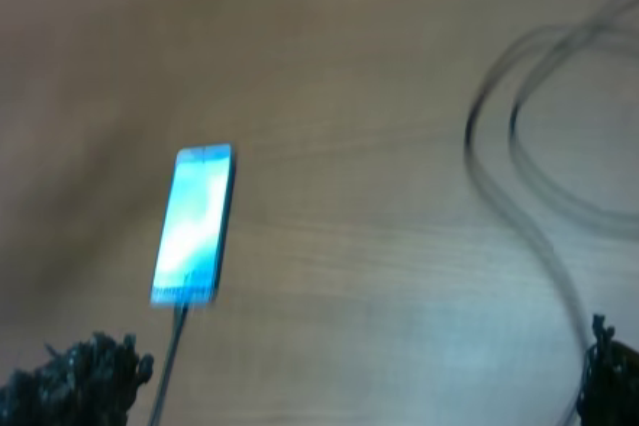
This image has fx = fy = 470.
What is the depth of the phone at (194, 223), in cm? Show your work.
Real span: about 17.3 cm
Edges: (182, 303), (206, 147)
Span in the image = sqrt((206 - 182)^2 + (303 - 147)^2) = 158 px
Depth = focal length * real span / span in the image = 470 * 17.3 / 158 = 51.5 cm
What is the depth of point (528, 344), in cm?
37.2
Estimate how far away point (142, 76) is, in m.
0.62
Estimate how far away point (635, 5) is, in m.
0.45
